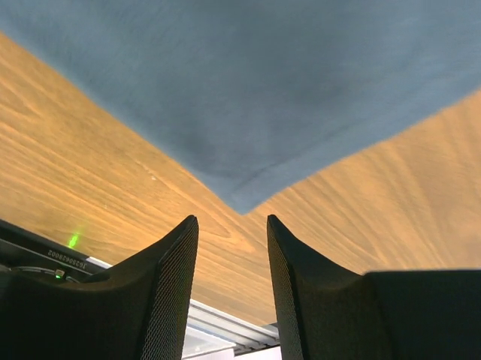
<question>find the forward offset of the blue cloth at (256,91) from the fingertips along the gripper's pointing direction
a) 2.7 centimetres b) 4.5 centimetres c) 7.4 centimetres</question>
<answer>b</answer>
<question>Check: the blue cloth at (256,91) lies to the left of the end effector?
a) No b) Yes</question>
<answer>a</answer>
